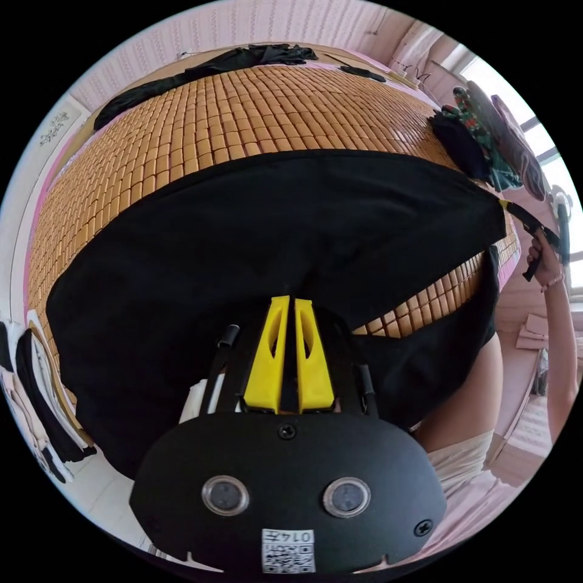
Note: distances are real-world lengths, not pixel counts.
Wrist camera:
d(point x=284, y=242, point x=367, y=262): 9.4 centimetres
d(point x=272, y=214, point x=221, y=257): 6.8 centimetres
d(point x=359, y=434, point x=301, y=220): 17.8 centimetres
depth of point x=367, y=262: 17.9 centimetres
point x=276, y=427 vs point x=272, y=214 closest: point x=276, y=427
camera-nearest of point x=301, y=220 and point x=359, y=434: point x=359, y=434
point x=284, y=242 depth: 16.6 centimetres
